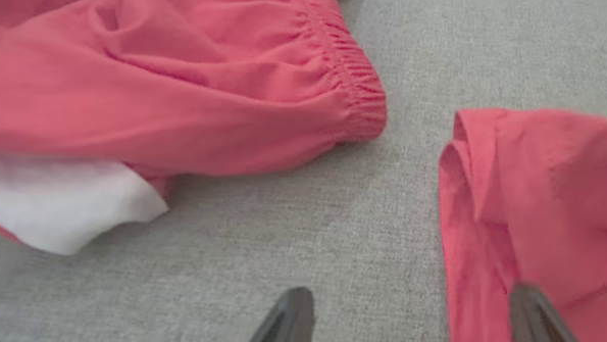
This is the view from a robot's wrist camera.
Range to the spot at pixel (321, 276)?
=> 5.7 in
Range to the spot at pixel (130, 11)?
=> 7.0 in
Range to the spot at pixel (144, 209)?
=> 6.2 in
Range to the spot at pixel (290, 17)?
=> 7.3 in
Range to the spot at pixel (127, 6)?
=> 7.1 in
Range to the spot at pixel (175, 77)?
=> 6.4 in
